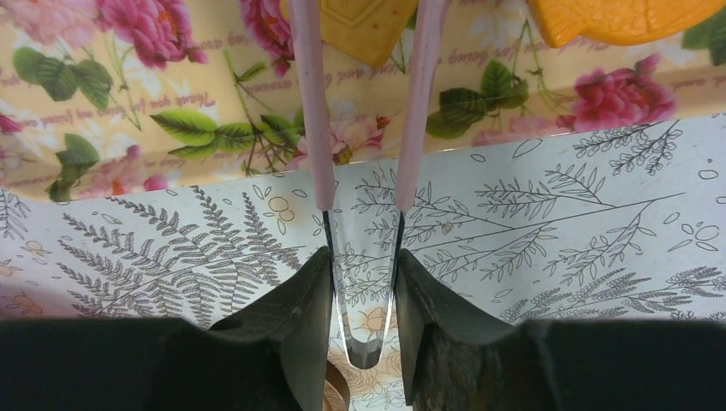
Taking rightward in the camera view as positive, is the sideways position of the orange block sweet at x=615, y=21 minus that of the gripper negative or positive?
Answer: positive
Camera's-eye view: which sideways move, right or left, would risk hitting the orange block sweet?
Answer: right
